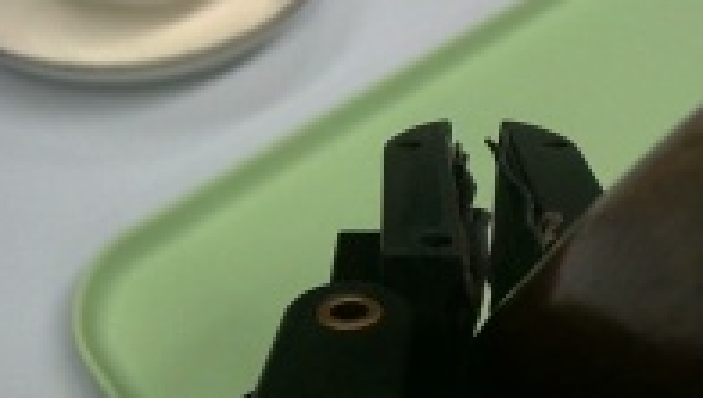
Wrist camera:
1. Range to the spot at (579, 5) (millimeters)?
roughly 362 mm
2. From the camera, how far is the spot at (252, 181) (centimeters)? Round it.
roughly 29 cm
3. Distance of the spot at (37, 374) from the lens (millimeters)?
roughly 253 mm
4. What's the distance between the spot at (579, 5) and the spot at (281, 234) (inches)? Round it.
roughly 7 in
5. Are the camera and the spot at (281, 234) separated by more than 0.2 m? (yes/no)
yes
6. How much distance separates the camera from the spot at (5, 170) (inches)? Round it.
roughly 12 in
